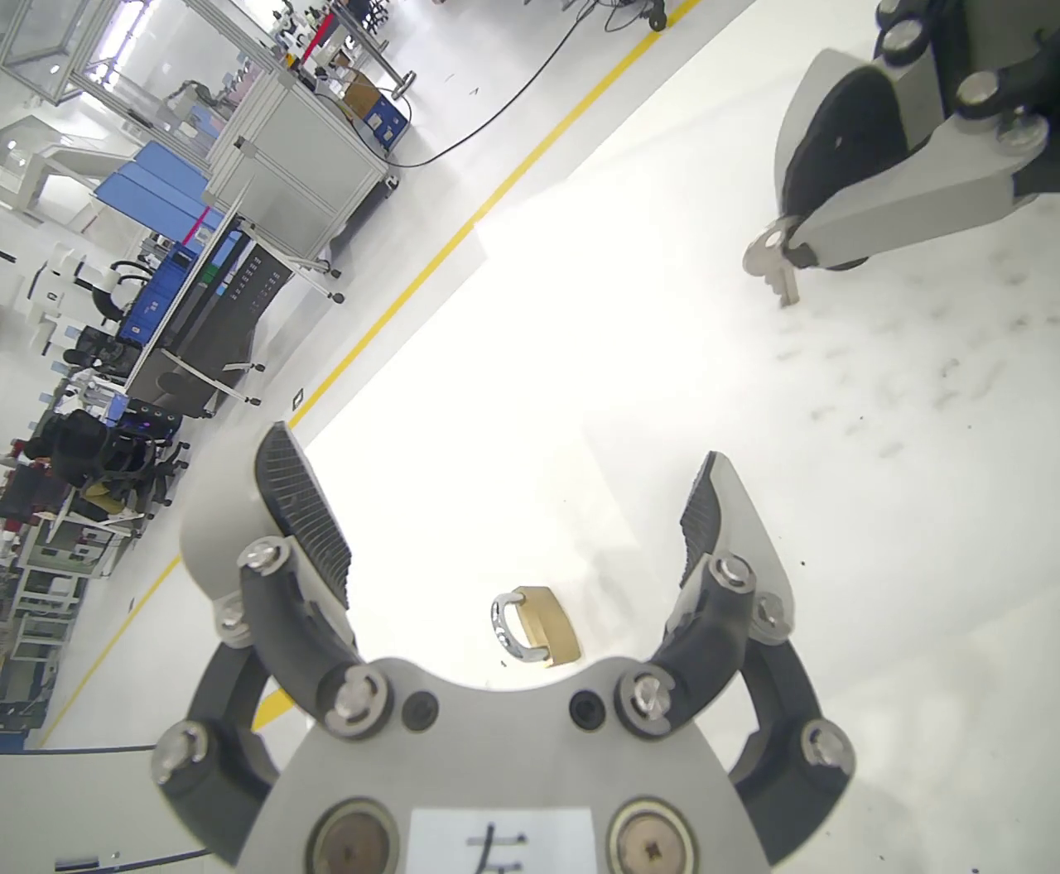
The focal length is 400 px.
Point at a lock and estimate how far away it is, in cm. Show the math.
Location: (553, 641)
Edge pixels: (516, 588), (548, 665)
Span in the image = sqrt((548 - 516)^2 + (665 - 588)^2) = 83 px
Physical span ≈ 4.2 cm
Distance from the camera = focal length * physical span / span in the image = 400 * 4.2 / 83 = 20.2 cm
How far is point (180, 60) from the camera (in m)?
2.037
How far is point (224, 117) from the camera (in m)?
2.326
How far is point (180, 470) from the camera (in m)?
3.702
